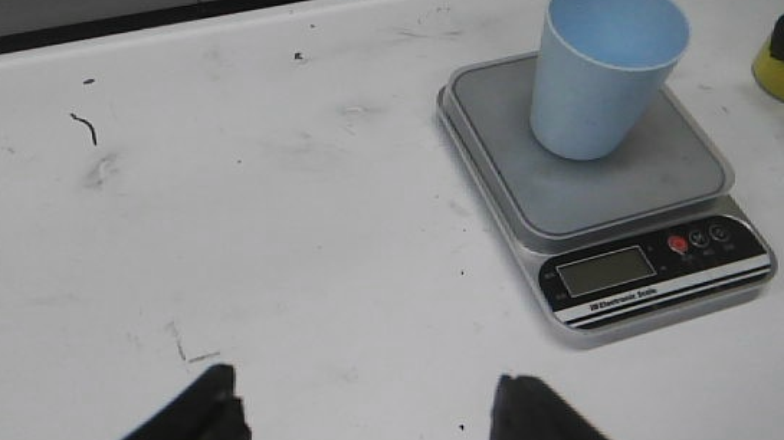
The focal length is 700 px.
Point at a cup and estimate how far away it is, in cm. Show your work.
Location: (616, 36)
Opposite edges: (543, 31), (649, 100)
Size in the image = √((649 − 543)² + (100 − 31)²) = 126 px
True size ≈ 6.8 cm
Distance from the camera = focal length × true size / size in the image = 700 × 6.8 / 126 = 37.8 cm
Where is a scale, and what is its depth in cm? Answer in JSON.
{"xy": [632, 242], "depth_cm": 41.5}
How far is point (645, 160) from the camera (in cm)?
43.1
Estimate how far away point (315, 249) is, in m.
0.427
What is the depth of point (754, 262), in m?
0.413
